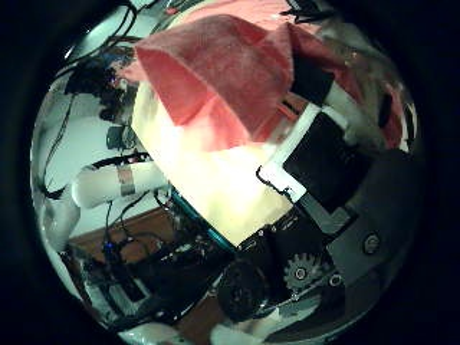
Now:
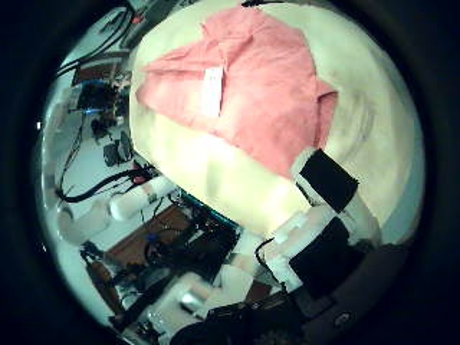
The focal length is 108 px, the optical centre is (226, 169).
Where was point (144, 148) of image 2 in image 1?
[141, 125]
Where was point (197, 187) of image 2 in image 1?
[196, 186]
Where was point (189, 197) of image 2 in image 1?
[180, 201]
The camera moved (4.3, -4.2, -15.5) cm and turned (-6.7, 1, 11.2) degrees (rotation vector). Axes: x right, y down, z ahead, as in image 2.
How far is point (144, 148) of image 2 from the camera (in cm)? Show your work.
In image 1: (141, 125)
Lens distortion: too large to triangulate
Estimated depth ≈ 48.9 cm
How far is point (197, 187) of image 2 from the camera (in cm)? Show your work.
In image 1: (196, 186)
Lens distortion: small
Without the rotation = (196, 186) rotated by (6.7, -1, -11.2) degrees = (197, 179)
Parallax in y = 179 - 187 = -8 px, too small to triangulate
Estimated depth ≈ 35.9 cm
